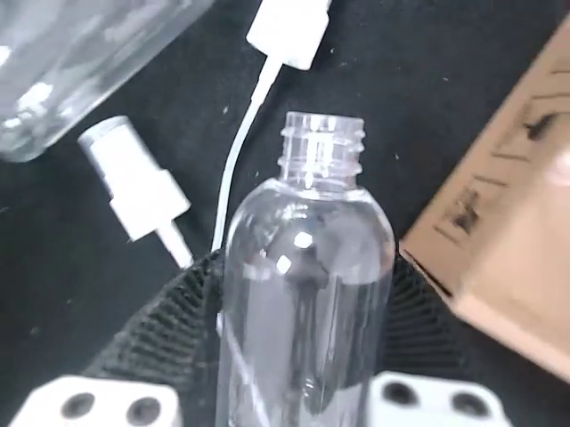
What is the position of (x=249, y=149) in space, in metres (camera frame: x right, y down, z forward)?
(-0.012, -0.023, 0.156)

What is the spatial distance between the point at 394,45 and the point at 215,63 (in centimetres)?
6.6

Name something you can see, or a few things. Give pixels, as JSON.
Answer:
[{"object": "clear uncapped bottle", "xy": [302, 268]}, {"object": "box wall", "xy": [508, 230]}]

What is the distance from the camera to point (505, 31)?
14.7cm

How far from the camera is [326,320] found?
9.5 cm

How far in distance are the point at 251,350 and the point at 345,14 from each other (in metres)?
0.119

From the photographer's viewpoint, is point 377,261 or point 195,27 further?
point 195,27

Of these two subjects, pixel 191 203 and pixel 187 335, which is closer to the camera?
pixel 187 335

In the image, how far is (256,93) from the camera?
0.148m

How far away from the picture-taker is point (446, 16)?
146 mm

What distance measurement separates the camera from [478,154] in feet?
0.483

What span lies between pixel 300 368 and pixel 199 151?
92 mm

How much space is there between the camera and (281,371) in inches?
3.85

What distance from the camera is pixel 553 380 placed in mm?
184

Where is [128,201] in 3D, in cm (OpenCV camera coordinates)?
(-5.5, -0.3, 14.7)

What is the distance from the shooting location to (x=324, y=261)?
9.6 centimetres

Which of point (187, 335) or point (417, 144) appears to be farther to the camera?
point (417, 144)

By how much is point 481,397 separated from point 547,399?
0.487 feet
